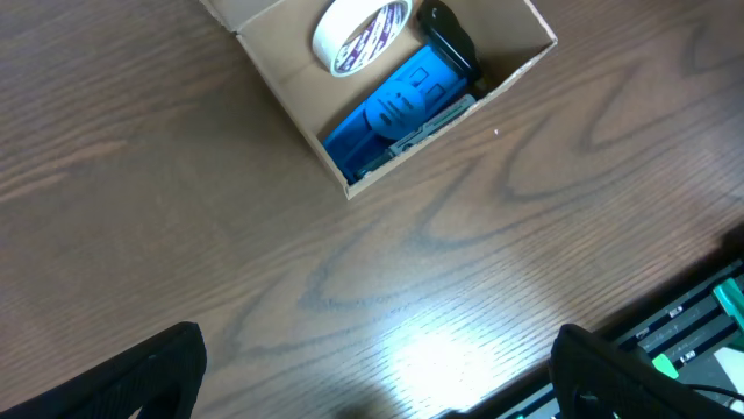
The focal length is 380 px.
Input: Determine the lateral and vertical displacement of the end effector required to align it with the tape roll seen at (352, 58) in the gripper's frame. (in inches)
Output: left by 0.8 in; up by 1.8 in
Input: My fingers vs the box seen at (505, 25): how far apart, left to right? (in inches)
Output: right by 4.1 in
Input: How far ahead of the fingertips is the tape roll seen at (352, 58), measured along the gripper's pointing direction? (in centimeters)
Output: about 29.7 cm
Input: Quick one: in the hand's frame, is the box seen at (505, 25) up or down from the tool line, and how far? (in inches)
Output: up by 2.9 in
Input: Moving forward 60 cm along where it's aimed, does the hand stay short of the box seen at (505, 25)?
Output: nope
